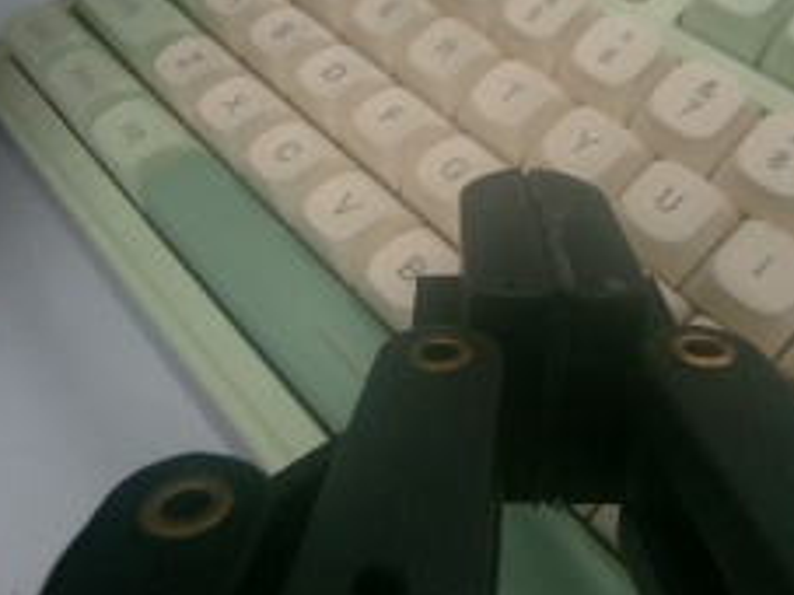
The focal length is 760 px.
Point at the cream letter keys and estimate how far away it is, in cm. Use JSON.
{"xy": [501, 106], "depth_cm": 14.2}
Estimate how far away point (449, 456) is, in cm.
6.2
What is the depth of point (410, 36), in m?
0.16
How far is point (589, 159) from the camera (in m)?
0.13
